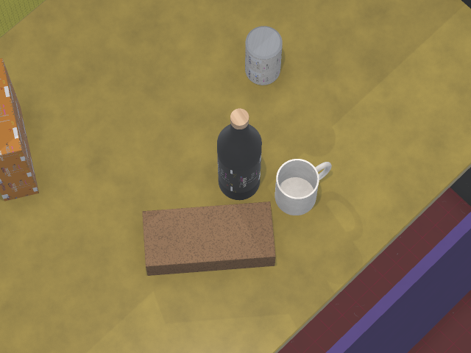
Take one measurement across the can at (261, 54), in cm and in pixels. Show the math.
True size ~ 6.3 cm
Edges: (245, 54), (280, 56)
Size in the image = sqrt((280 - 245)**2 + (56 - 54)**2) = 35 px
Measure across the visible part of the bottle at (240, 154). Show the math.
True size ~ 7.3 cm
Edges: (217, 154), (260, 154)
Size in the image = 260 - 217 = 43 px
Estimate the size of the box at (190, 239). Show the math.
True size ~ 22.5 cm
Edges: (144, 243), (273, 233)
Size in the image = sqrt((273 - 144)**2 + (243 - 233)**2) = 129 px
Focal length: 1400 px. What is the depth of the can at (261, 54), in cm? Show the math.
Distance = focal length * true size / size in the image = 1400 * 6.3 / 35 = 252.0 cm
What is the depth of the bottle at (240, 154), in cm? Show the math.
Distance = focal length * true size / size in the image = 1400 * 7.3 / 43 = 237.7 cm
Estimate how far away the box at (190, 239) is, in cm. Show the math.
Distance = focal length * true size / size in the image = 1400 * 22.5 / 129 = 244.2 cm
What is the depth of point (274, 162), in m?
2.545
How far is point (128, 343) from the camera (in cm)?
243.0
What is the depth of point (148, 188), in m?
2.528
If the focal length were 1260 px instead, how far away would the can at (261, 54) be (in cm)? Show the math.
Distance = focal length * true size / size in the image = 1260 * 6.3 / 35 = 226.8 cm
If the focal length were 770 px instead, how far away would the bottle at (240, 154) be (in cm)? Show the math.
Distance = focal length * true size / size in the image = 770 * 7.3 / 43 = 130.7 cm
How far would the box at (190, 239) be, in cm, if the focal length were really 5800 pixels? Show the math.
Distance = focal length * true size / size in the image = 5800 * 22.5 / 129 = 1011.6 cm
